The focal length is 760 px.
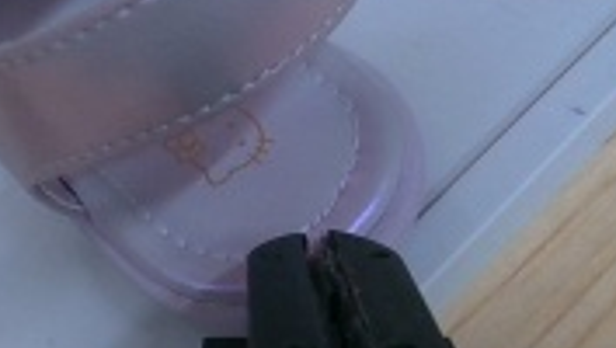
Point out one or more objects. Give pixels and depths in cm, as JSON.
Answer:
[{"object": "pink sandal", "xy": [140, 46], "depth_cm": 7.9}]

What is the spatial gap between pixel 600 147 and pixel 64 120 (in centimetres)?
9.6

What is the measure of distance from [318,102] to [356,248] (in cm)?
2.3

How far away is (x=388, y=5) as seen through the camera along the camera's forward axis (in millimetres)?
155

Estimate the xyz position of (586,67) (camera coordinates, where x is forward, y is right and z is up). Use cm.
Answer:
(13.7, 4.7, 1.8)

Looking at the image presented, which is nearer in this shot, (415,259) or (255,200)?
(255,200)

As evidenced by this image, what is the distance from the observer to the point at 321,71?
11.2cm

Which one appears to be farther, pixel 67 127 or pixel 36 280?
pixel 36 280

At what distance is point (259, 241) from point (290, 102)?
0.068 feet

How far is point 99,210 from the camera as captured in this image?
103 millimetres

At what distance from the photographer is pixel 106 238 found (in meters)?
0.102

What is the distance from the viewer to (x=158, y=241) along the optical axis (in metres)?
0.099

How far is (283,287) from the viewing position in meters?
0.085

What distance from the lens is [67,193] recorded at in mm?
104

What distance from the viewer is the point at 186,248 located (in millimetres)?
99

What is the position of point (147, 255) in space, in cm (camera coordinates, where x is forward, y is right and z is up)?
(9.9, -2.1, -1.1)

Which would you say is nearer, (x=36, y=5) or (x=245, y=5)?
(x=245, y=5)

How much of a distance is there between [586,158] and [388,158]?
0.053 metres
